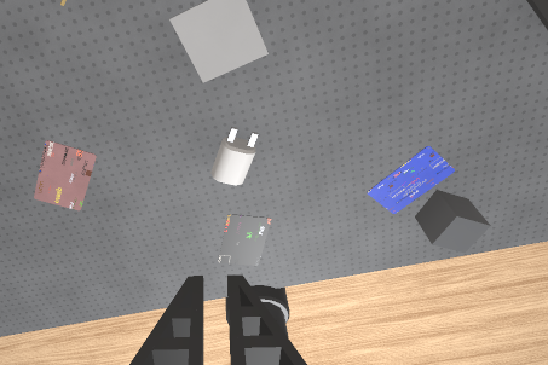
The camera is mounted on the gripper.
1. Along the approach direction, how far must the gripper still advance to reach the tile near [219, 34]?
26.8 cm along the approach axis.
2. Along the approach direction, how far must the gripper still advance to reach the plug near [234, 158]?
24.6 cm along the approach axis.
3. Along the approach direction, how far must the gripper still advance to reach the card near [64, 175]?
27.1 cm along the approach axis.
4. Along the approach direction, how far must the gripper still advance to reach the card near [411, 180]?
27.2 cm along the approach axis.
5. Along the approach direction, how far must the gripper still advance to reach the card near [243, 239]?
27.2 cm along the approach axis.
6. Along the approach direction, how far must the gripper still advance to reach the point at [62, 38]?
27.0 cm along the approach axis.
